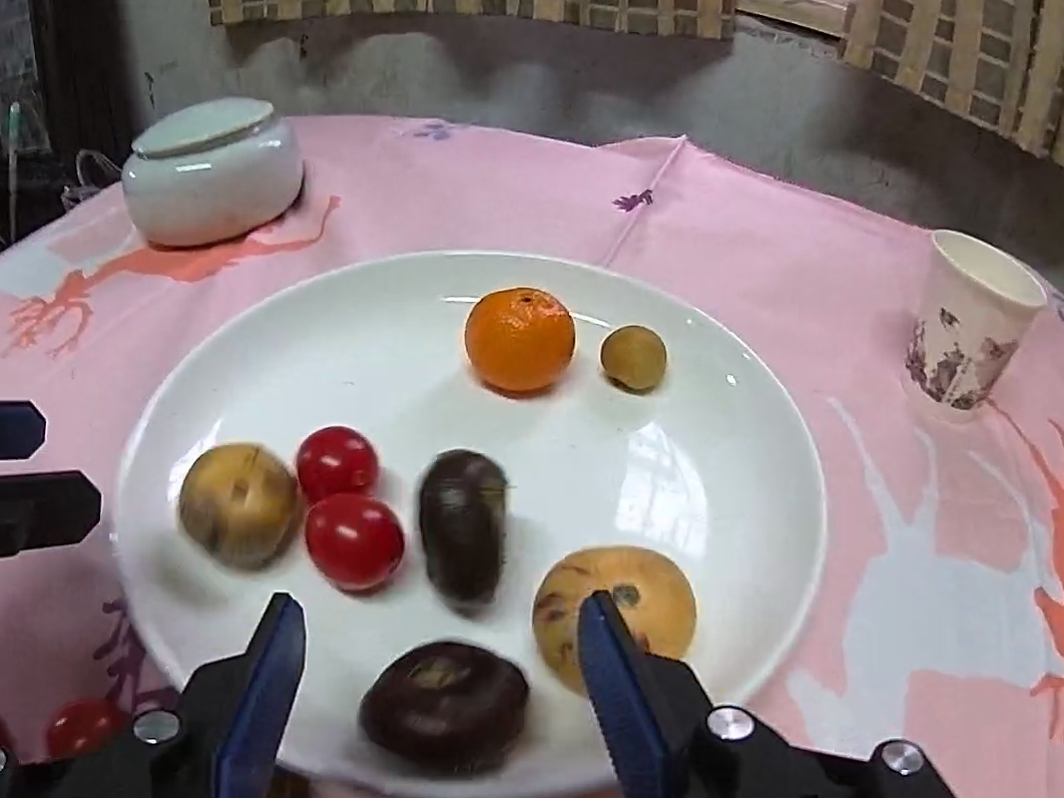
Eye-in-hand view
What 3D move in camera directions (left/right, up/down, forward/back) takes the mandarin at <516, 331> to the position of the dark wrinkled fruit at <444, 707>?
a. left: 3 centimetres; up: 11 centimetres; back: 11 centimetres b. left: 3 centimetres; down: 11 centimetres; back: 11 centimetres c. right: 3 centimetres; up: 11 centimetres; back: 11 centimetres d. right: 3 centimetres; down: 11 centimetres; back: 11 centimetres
b

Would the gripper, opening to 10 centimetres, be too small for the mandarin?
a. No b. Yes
a

